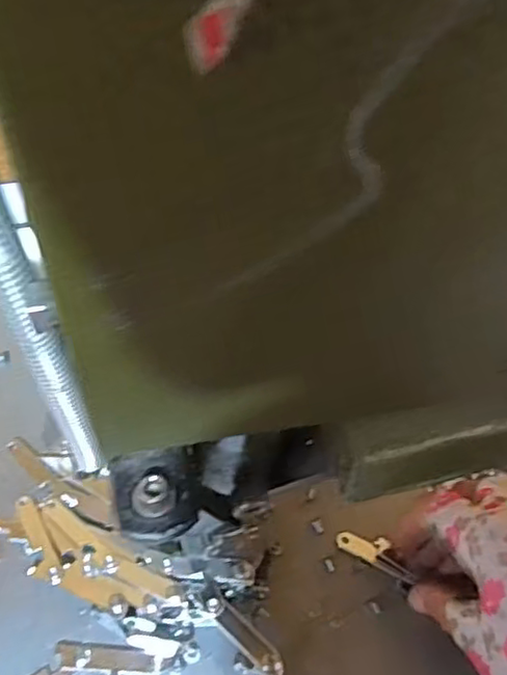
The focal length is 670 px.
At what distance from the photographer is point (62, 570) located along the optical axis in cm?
32.4

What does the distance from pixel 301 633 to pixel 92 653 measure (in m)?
0.102

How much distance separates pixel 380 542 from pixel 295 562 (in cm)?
4.7

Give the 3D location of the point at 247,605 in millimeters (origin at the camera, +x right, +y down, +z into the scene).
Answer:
(-3, 134, 330)

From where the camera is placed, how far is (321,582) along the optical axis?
341 millimetres

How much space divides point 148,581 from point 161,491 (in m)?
0.149

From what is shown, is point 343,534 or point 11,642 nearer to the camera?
point 11,642

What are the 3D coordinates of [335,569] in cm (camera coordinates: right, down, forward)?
(4.2, 12.1, 34.6)

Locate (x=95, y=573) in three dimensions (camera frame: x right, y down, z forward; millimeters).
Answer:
(-79, 118, 325)

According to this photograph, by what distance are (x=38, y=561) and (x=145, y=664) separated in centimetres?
7.5

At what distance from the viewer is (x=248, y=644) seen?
1.015ft

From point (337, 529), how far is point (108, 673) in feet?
0.445

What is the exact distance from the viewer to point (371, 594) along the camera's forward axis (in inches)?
13.32

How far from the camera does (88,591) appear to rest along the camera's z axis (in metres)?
0.321

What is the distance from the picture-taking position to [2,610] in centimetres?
32.1

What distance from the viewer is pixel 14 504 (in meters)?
0.350

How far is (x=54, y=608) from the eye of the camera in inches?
12.67

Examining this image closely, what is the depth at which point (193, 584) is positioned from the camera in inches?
12.60

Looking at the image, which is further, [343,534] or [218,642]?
[343,534]

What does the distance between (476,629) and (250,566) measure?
0.340 ft
